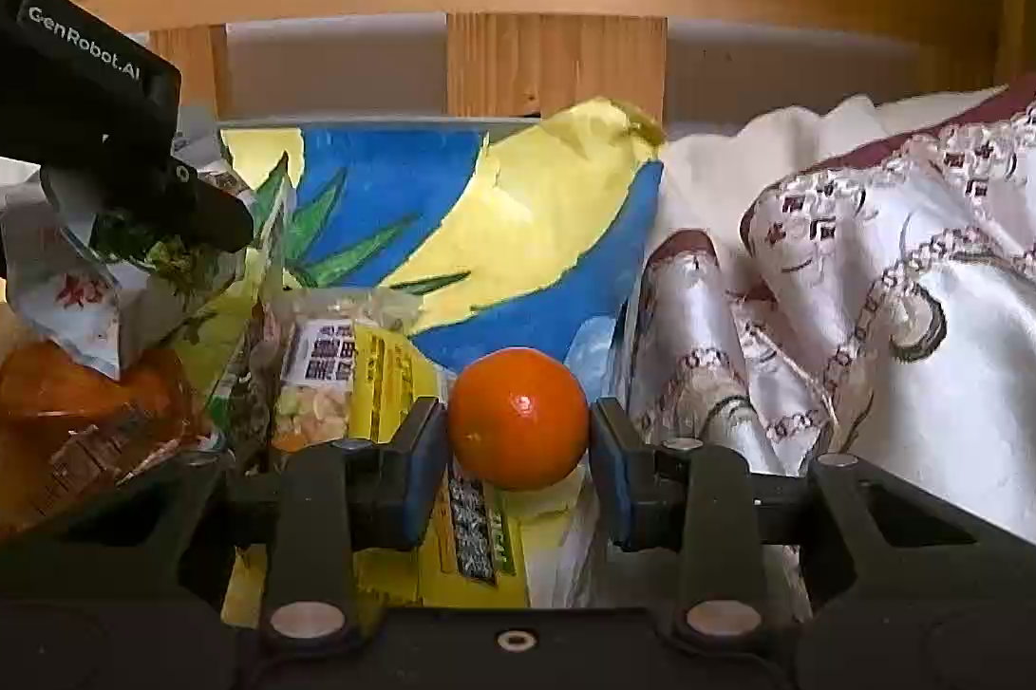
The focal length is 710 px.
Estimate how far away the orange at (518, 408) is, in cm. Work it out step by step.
Real span ≈ 2.8 cm
Endpoints: (518, 348), (518, 491)
Span in pixels = 491 − 348 = 143 px
Depth = focal length × real span / span in pixels = 710 × 2.8 / 143 = 13.9 cm
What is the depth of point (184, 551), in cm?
6.5
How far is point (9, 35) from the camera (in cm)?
11.2
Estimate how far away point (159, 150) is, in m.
0.16
